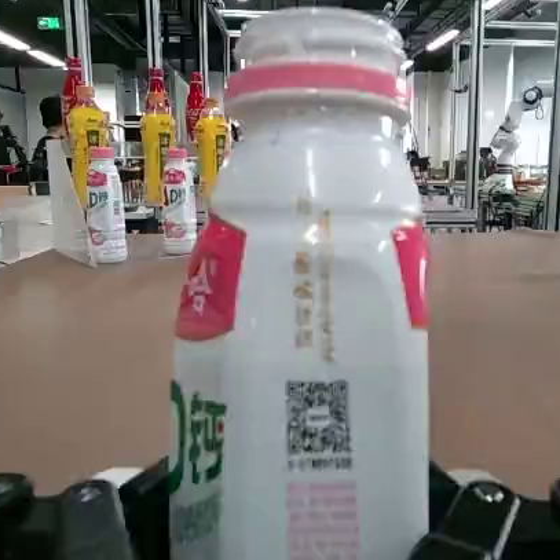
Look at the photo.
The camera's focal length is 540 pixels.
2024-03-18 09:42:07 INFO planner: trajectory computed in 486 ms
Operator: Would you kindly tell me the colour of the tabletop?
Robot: Brown
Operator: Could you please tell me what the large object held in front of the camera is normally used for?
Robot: Holding a drink
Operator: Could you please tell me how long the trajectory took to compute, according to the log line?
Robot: The trajectory took 486 ms to compute.
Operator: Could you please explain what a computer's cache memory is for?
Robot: Cache memory keeps frequently used data close to the processor so that it can be reached more quickly.
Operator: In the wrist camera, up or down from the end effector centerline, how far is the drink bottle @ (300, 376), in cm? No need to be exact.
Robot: I'd say 4 cm up.
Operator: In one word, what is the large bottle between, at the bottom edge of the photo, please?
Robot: Gripper
